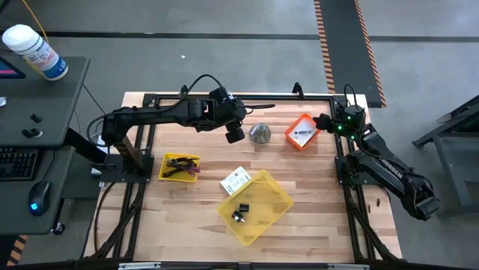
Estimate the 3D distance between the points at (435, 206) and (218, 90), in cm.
75.5
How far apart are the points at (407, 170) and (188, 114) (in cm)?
68.4
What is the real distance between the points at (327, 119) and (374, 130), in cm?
16.3
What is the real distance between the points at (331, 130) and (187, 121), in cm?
58.8
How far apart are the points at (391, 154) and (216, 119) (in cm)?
58.2
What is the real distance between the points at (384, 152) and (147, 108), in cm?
75.5
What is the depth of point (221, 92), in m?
0.779
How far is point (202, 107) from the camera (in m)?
0.655
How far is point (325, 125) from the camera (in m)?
0.919
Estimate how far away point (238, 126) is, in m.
0.810
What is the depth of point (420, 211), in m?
0.716
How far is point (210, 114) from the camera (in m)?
0.664
